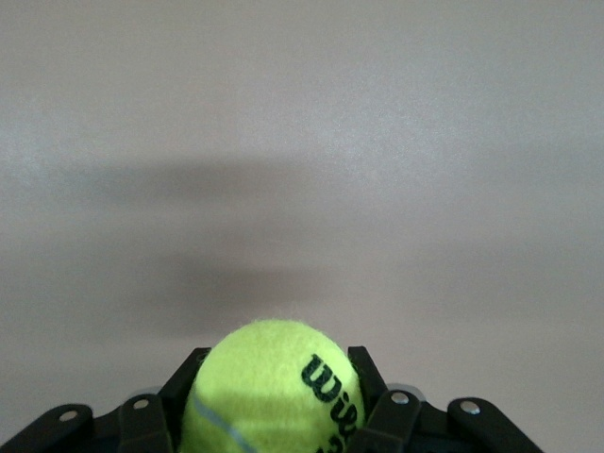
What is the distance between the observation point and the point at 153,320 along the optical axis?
11.84 inches

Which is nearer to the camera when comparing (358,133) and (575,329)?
(358,133)

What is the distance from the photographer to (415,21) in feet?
0.861

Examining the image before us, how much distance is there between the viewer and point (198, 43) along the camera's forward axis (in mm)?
261

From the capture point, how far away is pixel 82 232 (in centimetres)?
28.5

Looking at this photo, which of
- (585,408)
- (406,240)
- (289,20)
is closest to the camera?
(289,20)

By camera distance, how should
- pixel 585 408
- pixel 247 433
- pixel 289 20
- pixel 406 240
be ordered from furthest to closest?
1. pixel 585 408
2. pixel 406 240
3. pixel 289 20
4. pixel 247 433

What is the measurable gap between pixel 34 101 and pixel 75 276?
0.445ft

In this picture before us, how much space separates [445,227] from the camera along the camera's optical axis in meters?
0.293

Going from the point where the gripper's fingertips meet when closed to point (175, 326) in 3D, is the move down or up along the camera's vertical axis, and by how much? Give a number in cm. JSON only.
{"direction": "down", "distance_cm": 2.2}

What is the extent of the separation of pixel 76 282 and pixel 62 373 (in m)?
0.084

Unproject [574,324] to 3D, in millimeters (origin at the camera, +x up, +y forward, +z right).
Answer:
(-83, 313, 234)

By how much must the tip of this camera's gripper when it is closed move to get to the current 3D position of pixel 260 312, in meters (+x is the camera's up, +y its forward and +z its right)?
(-0.010, 0.139, -0.025)

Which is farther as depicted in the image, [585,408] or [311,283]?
[585,408]

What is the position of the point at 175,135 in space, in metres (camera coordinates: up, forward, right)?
(0.069, 0.273, -0.097)

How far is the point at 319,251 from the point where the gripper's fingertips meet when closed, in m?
0.138

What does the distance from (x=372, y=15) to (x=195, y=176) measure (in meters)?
0.175

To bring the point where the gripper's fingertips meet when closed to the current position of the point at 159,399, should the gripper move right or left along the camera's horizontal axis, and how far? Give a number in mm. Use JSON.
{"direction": "left", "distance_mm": 34}

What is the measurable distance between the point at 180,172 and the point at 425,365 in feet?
0.853

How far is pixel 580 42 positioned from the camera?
26.8 centimetres

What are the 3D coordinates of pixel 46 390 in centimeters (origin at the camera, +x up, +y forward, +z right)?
(-13.9, 31.0, -22.0)

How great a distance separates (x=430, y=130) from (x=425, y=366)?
0.199m

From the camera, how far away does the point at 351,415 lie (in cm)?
11.1

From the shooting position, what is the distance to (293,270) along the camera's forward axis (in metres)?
0.296

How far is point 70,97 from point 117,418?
250 millimetres

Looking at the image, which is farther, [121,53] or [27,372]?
[27,372]

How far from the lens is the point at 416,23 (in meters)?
0.263
